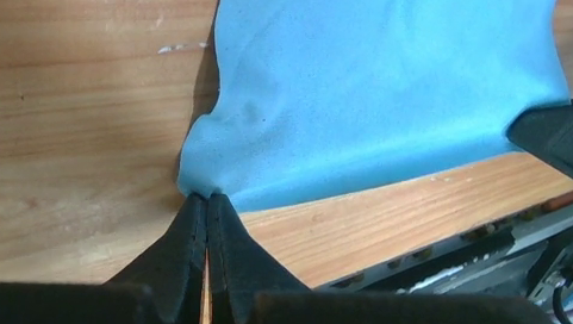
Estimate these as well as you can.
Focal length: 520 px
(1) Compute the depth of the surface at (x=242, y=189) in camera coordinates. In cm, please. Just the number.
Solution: 15.7
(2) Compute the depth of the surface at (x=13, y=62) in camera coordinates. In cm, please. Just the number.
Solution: 9.5
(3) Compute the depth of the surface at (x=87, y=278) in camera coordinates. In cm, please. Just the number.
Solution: 14.4
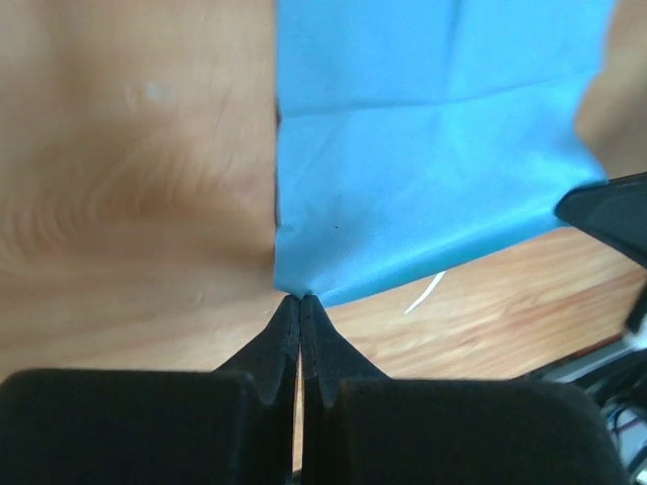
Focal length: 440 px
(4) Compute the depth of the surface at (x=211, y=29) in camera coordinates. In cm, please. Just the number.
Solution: 10.4
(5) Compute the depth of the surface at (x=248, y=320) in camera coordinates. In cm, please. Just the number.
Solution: 15.8
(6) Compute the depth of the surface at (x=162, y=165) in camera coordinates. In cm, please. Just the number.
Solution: 11.5
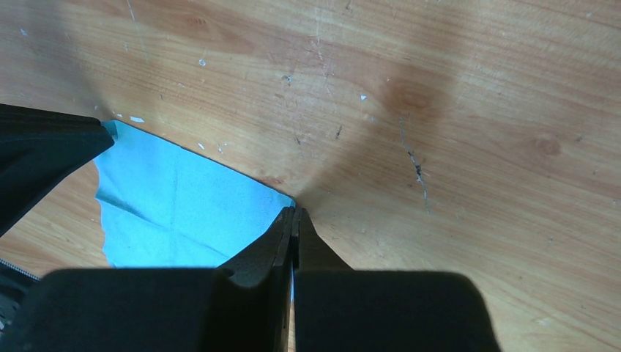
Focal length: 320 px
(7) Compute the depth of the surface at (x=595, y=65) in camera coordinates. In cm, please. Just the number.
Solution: 9.1
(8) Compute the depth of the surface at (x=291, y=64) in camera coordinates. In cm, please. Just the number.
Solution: 12.0
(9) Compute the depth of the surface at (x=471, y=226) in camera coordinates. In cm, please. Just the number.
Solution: 12.7
